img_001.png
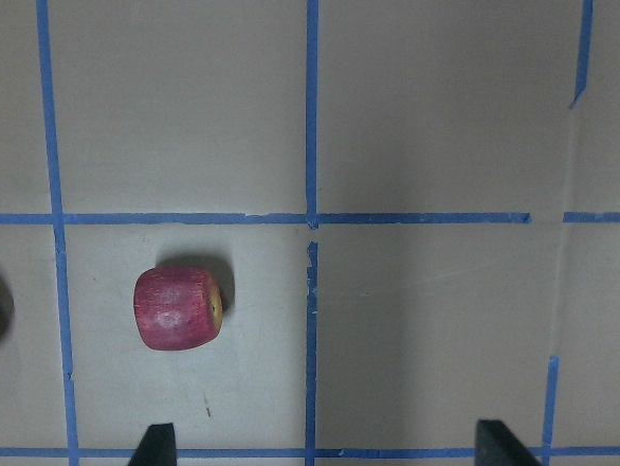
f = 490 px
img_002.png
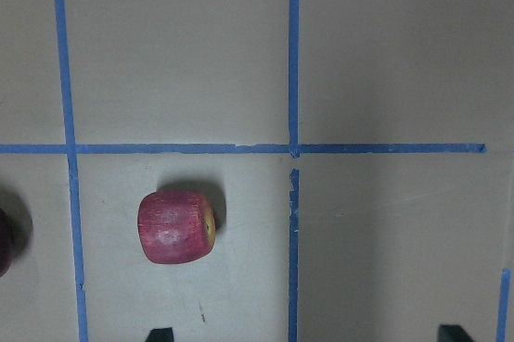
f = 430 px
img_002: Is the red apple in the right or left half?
left
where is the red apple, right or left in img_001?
left
